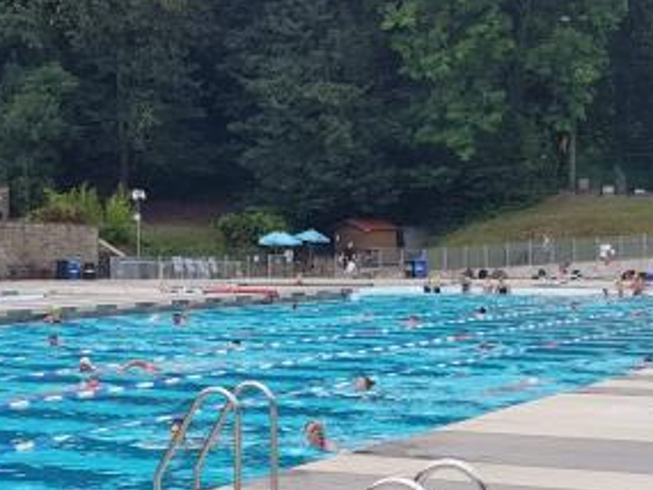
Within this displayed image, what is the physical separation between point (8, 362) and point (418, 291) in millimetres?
23925

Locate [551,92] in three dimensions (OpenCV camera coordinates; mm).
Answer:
(11400, -7717, 67274)

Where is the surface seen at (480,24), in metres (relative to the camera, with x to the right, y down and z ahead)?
(7.46, -10.70, 64.62)

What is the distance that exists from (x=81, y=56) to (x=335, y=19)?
13.1 meters

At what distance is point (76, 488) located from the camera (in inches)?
436

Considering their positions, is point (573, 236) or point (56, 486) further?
point (573, 236)

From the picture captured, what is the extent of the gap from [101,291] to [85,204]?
62.8 ft

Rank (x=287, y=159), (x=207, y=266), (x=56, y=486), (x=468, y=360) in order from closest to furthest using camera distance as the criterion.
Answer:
(x=56, y=486), (x=468, y=360), (x=207, y=266), (x=287, y=159)

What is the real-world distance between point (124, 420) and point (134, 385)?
2945mm

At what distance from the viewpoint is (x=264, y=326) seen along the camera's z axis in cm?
2887

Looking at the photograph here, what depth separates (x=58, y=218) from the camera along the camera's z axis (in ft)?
178

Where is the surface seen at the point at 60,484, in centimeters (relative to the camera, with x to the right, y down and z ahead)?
(-228, 205, 1129)

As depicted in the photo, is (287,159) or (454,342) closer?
(454,342)

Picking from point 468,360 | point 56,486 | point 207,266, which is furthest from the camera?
point 207,266

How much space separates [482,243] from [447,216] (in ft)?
21.0

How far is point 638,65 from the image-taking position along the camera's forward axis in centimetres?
7018

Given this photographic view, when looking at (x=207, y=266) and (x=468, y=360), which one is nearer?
(x=468, y=360)

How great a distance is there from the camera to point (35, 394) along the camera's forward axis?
669 inches

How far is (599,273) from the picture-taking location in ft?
176

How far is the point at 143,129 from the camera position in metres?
65.7

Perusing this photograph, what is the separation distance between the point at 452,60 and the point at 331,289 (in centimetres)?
2520

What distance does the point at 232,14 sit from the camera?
73.9 meters

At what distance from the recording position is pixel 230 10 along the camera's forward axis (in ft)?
243
